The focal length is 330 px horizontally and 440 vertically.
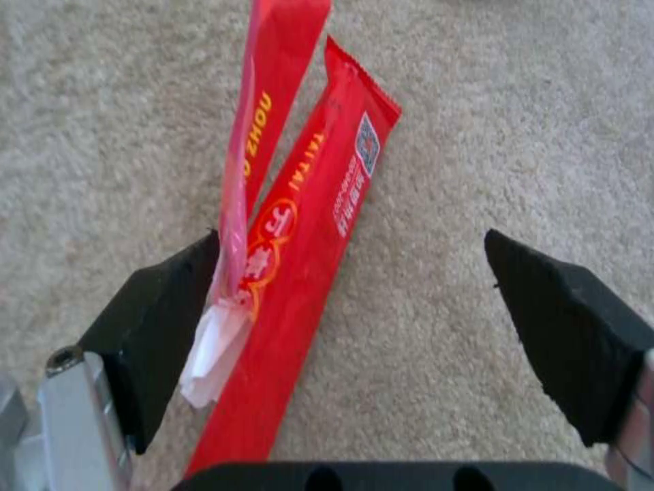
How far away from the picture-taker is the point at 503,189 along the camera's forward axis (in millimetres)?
189

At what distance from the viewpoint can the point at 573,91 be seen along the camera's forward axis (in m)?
0.243

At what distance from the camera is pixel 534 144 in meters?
0.210

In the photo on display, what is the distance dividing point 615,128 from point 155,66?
306 mm

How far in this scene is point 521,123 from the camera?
21.4 cm

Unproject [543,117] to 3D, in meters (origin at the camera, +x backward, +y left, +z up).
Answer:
(-0.222, -0.147, 0.066)

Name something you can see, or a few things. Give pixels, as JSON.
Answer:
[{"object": "red wrappers", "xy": [300, 232]}]

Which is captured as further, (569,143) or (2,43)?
(569,143)

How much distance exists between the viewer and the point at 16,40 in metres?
0.155

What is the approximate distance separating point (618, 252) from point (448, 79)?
0.415 feet

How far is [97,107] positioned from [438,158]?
174 millimetres

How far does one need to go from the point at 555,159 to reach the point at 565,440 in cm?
12.9

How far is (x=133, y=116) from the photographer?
15.4cm

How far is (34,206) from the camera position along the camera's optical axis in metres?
0.130

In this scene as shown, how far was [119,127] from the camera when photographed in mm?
150

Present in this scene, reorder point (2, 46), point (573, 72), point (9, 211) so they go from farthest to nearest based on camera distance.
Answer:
1. point (573, 72)
2. point (2, 46)
3. point (9, 211)

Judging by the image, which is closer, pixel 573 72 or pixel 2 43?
pixel 2 43

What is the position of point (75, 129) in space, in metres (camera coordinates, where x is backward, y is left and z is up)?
(-0.144, 0.112, 0.039)
